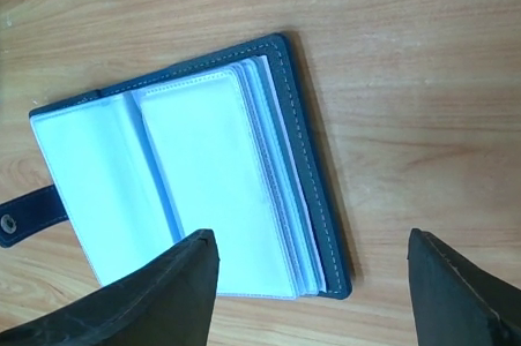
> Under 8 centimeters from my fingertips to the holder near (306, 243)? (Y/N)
Y
